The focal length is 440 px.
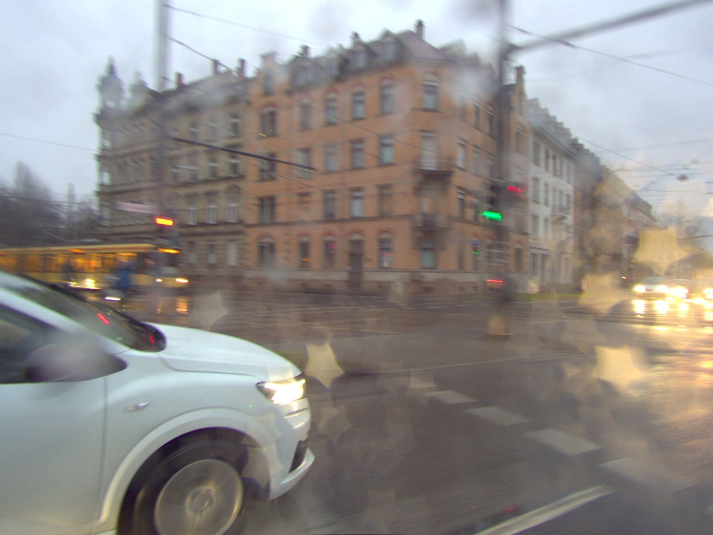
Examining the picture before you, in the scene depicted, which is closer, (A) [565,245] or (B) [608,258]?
(A) [565,245]

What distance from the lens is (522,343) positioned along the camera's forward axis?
8220 mm

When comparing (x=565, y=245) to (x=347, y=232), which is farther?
(x=565, y=245)

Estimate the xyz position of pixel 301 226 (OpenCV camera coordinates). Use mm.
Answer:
(-4224, -3064, 34034)

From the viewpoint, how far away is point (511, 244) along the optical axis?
1519 inches

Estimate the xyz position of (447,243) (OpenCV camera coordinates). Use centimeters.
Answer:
(624, -158, 3006)

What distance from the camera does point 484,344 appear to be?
326 inches

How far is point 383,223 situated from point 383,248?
1749 millimetres

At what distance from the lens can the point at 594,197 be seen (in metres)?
35.0

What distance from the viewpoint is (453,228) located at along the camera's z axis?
3070 centimetres

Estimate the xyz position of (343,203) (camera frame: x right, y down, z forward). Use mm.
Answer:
(-954, -4469, 32141)

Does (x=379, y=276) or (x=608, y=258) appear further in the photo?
(x=608, y=258)

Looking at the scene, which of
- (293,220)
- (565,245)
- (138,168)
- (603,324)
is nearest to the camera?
(603,324)

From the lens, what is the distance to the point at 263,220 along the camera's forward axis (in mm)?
35724

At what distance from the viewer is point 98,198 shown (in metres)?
47.1

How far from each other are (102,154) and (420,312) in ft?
128

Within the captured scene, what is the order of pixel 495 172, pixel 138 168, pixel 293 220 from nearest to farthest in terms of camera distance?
pixel 495 172
pixel 293 220
pixel 138 168

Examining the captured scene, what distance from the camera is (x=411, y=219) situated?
2936cm

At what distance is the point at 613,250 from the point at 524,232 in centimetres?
3802

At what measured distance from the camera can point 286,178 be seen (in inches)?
1366

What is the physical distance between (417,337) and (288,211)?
1082 inches

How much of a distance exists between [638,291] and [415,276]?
54.2 feet

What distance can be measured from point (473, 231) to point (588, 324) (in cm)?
2247
